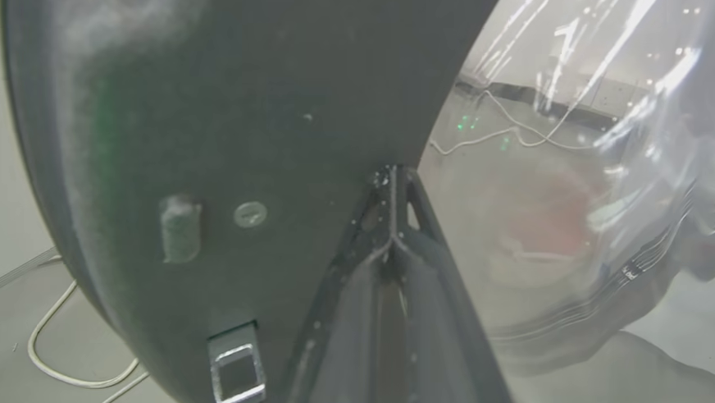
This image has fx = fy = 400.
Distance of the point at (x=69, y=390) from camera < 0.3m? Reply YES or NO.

NO

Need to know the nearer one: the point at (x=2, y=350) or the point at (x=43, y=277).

the point at (x=2, y=350)

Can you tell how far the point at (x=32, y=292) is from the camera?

0.894m

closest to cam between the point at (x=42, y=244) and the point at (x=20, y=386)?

the point at (x=20, y=386)

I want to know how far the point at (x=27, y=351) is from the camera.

0.783m

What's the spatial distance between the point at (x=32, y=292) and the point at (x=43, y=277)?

0.041m

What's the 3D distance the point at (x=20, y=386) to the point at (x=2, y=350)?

0.106m

